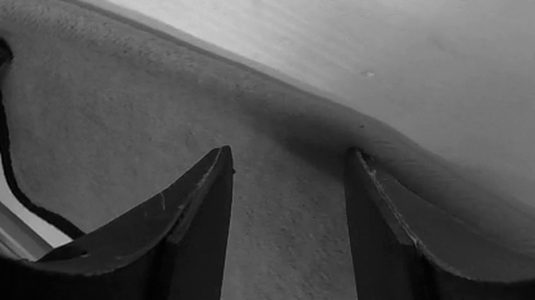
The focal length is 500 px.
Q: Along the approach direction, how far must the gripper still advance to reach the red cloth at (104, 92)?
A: 2 inches more.
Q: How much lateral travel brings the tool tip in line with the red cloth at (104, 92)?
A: Roughly 3 inches left for the red cloth at (104, 92).
